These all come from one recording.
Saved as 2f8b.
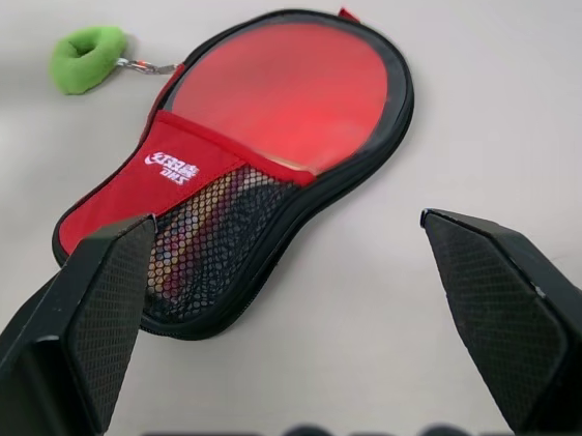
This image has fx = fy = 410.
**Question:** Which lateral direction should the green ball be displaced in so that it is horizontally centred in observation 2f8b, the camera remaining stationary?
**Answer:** Right

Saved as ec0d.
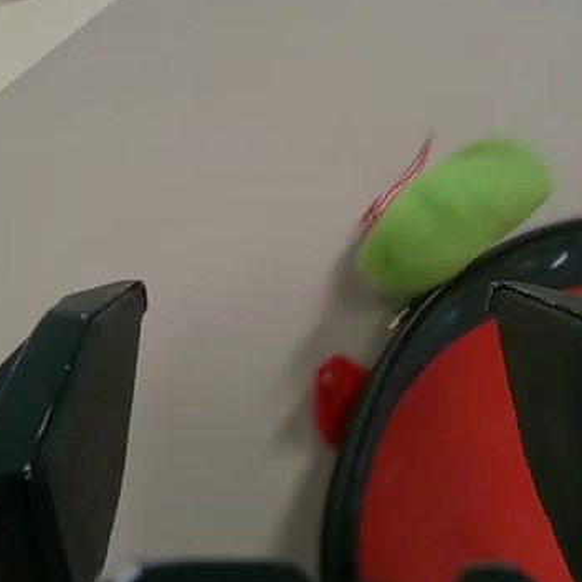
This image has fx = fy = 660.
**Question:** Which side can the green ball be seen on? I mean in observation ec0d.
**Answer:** Right

